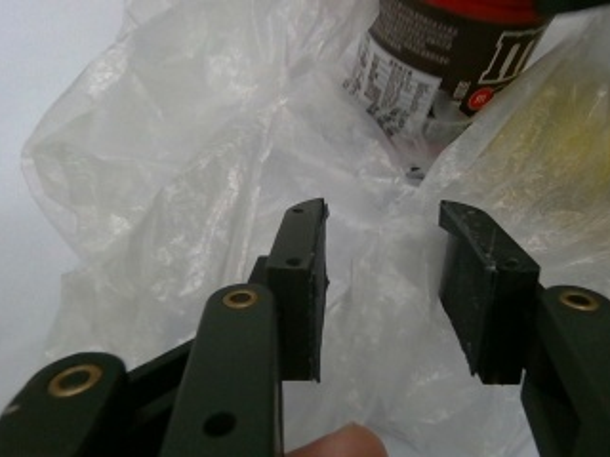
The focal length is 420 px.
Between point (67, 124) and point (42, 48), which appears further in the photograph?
point (42, 48)

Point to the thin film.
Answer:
(185, 143)

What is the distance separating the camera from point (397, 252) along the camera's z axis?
10.1 centimetres

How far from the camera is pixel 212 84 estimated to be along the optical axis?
0.173m

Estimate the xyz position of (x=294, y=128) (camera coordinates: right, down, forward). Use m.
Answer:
(-0.004, -0.037, 0.153)

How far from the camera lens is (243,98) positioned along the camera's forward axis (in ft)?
0.559

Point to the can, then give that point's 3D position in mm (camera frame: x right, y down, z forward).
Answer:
[443, 48], at (45, -59, 130)

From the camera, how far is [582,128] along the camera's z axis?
15.9 cm

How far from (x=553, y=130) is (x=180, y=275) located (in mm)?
148

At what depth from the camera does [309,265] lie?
0.243 feet

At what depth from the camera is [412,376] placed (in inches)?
3.78

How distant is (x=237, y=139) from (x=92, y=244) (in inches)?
2.23

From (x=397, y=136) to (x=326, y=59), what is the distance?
0.163 ft

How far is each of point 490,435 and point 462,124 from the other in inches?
4.25

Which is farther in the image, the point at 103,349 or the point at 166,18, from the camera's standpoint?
the point at 166,18

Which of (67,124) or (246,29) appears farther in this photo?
(246,29)

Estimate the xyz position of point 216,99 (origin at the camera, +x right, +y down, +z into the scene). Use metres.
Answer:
(-0.035, -0.052, 0.169)

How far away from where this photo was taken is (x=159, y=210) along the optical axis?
12.6 centimetres

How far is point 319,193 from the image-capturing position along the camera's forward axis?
5.33 inches
